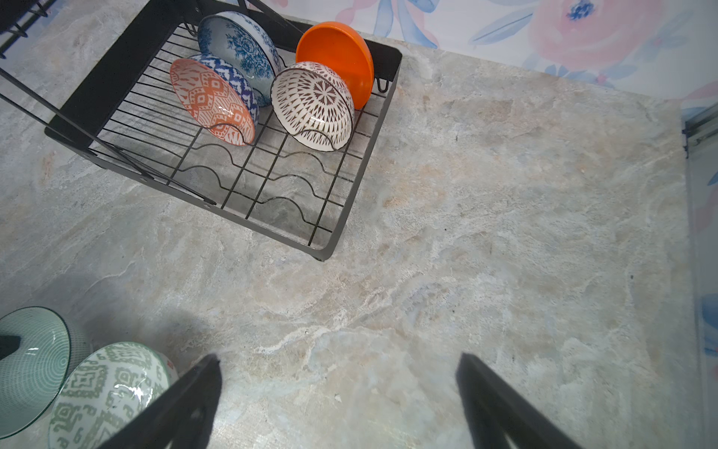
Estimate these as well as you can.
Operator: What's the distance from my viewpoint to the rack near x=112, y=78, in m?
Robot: 0.38 m
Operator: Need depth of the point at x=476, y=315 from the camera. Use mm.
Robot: 305 mm
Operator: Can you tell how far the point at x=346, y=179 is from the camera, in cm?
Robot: 34 cm
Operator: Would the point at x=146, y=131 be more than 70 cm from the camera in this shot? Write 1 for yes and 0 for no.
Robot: 0
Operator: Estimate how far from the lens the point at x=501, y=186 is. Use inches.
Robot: 14 in
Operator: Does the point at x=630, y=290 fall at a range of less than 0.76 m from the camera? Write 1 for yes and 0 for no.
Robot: 1
